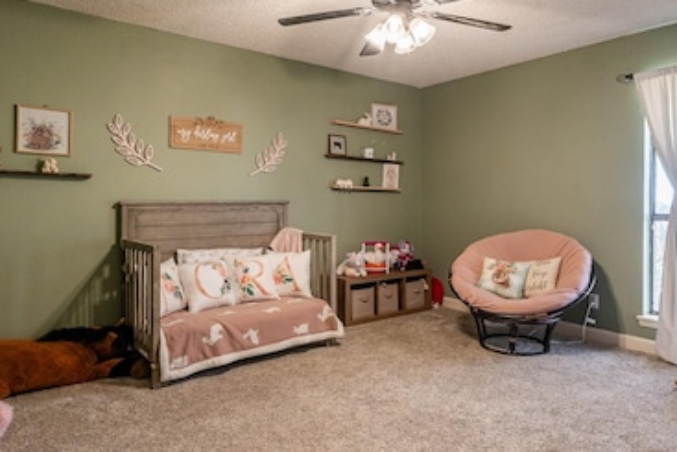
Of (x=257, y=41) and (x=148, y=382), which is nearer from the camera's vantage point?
(x=148, y=382)

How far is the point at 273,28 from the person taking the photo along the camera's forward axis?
360 cm

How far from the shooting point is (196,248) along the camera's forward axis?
3.87m

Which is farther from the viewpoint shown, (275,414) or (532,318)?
(532,318)

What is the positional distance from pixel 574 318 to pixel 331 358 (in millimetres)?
2105

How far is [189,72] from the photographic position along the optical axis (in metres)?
3.84

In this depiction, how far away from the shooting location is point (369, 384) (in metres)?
2.89

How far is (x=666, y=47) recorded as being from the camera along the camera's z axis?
332cm

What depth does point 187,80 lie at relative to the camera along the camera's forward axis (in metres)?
3.83

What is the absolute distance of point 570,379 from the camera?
9.60 ft

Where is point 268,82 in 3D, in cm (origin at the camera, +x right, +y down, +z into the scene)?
(-60, -127, 423)

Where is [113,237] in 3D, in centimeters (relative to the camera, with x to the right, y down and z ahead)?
(-163, 8, 360)

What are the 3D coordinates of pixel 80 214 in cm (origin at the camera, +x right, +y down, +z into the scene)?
(-180, -8, 347)

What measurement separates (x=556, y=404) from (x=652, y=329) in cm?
147

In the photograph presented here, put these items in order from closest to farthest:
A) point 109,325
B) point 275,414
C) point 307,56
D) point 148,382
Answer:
point 275,414 → point 148,382 → point 109,325 → point 307,56

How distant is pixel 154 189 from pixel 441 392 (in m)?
2.56

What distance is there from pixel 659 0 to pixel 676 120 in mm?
832

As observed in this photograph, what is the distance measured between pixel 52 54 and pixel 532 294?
384 centimetres

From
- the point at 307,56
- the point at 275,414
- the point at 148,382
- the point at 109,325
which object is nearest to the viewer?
the point at 275,414

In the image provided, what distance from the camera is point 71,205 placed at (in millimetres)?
3434

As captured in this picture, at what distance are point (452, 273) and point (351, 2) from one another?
85.3 inches

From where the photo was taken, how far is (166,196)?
12.5 feet

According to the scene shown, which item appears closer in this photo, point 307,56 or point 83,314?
point 83,314
